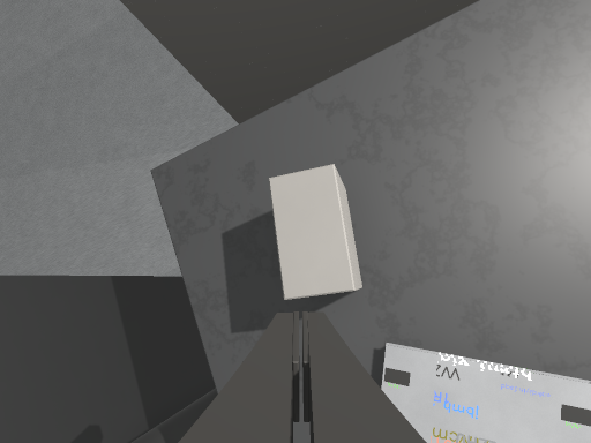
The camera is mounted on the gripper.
- depth of the block seen at (314, 233)
I need it in meters. A rough figure will do. Format: JSON
- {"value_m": 0.26}
- How far off is point (68, 90) from whoever took this picture? I need it in meters. A rough figure will do. Format: JSON
- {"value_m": 1.36}
- Can you tell how far point (87, 124) is from the camera? I need it in meters. A rough figure will do. Format: JSON
- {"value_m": 1.31}
- Tell me the distance from the viewpoint to point (319, 142). I need it in meters. A rough figure will do. Format: JSON
- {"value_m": 0.36}
- What is the distance between the camera and point (552, 196)? I need it in meters. A rough figure will do. Format: JSON
- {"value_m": 0.30}
- Answer this for the image: point (481, 368) closer to the camera than point (426, 124)? Format: JSON
- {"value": true}
